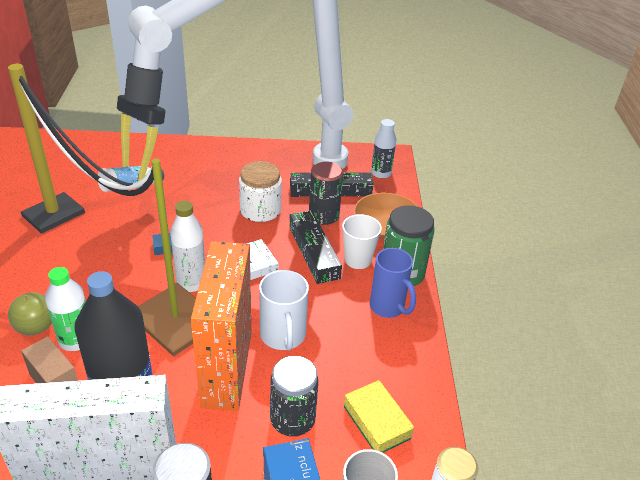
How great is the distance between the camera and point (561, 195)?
2679mm

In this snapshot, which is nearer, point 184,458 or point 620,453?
point 184,458

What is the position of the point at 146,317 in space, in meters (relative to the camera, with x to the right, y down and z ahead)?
(-0.306, 0.137, 1.213)

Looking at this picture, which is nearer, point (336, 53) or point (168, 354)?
point (168, 354)

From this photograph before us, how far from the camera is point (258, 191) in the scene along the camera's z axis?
1.39 m

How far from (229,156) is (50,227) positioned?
1.447 feet

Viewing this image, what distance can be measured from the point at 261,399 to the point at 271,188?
462 millimetres

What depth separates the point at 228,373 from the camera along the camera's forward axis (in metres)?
1.03

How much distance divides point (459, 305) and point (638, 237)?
80.8 cm

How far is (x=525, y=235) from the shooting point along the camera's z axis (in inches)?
97.73

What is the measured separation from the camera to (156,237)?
1.37 meters

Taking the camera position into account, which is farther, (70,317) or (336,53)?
(336,53)

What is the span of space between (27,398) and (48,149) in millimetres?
875

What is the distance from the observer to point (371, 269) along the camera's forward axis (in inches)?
53.47

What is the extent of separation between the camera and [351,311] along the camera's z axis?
1270mm

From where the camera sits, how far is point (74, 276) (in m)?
1.30

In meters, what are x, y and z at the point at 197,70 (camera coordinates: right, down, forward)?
(-0.586, -0.811, 3.296)

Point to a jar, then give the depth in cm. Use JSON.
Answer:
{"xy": [293, 396], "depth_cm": 99.8}
